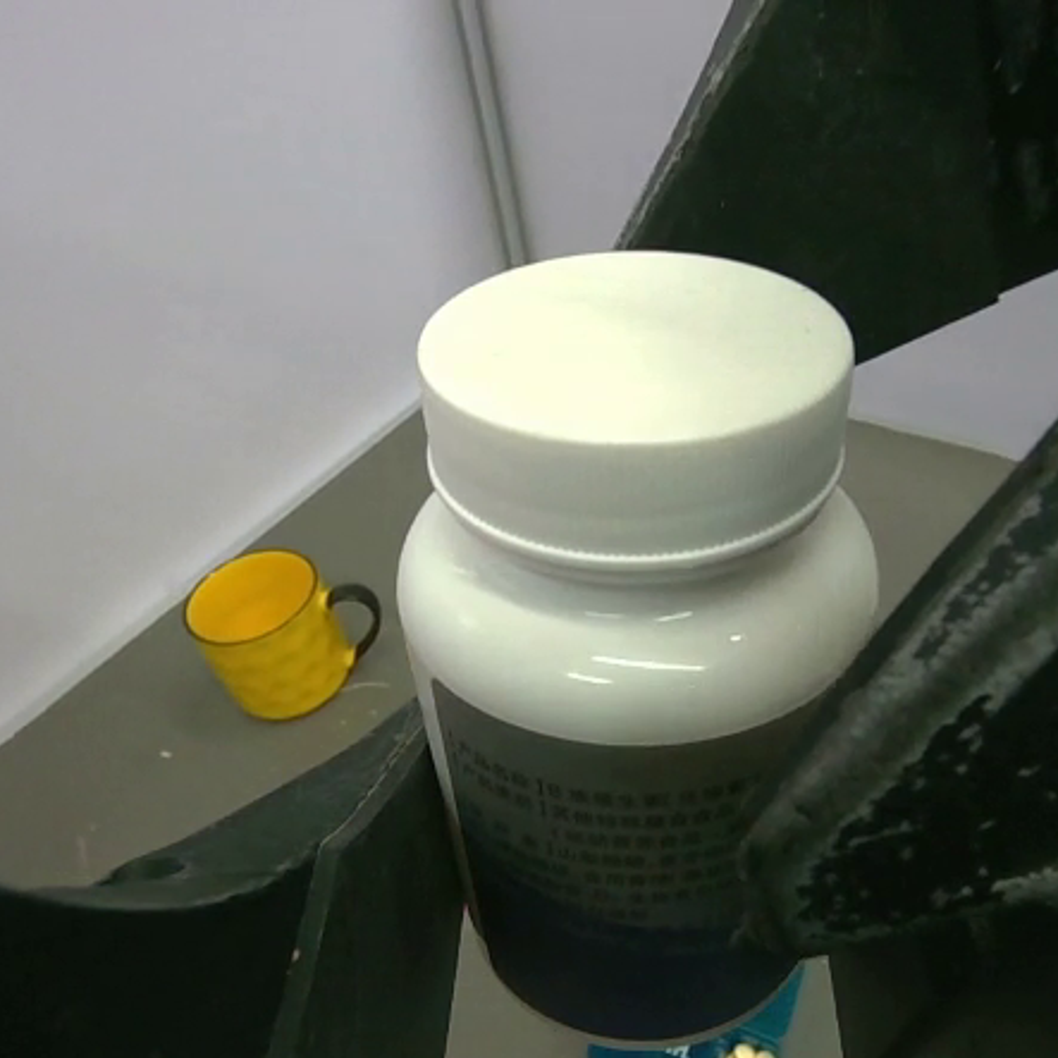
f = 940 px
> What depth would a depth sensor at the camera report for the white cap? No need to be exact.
7 cm
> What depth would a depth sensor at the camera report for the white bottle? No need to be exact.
7 cm
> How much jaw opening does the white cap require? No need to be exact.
3 cm
